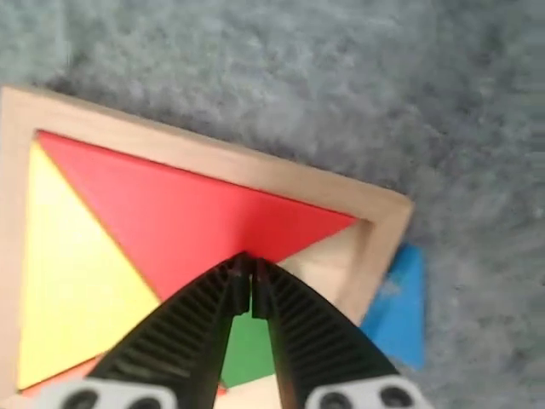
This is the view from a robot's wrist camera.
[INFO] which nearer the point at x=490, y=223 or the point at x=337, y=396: The point at x=337, y=396.
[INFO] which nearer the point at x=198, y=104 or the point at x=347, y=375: The point at x=347, y=375.
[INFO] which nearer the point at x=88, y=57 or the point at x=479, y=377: The point at x=88, y=57.
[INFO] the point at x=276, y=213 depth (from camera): 12.3 cm.
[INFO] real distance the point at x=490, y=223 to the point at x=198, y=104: 10.3 cm.
